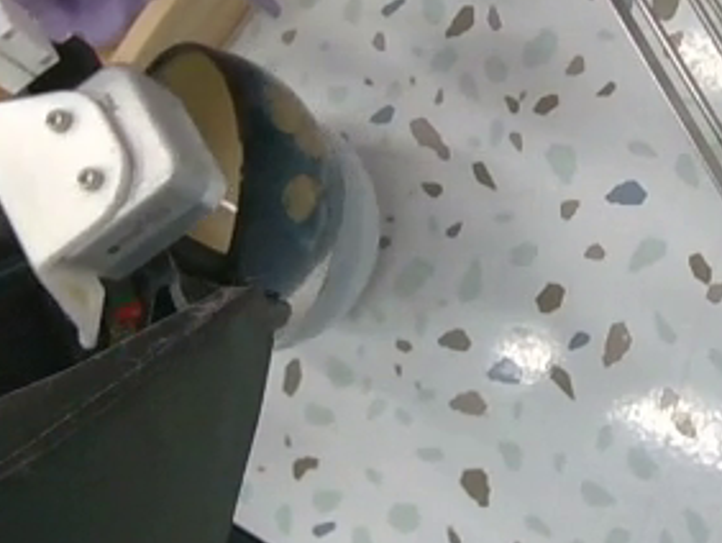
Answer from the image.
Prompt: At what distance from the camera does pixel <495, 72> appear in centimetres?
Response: 48 cm.

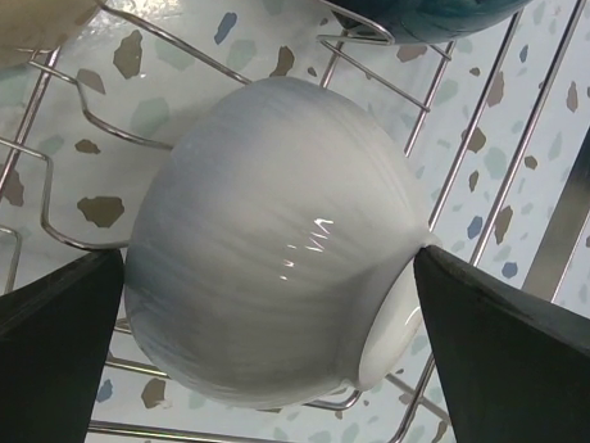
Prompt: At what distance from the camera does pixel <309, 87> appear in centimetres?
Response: 16 cm.

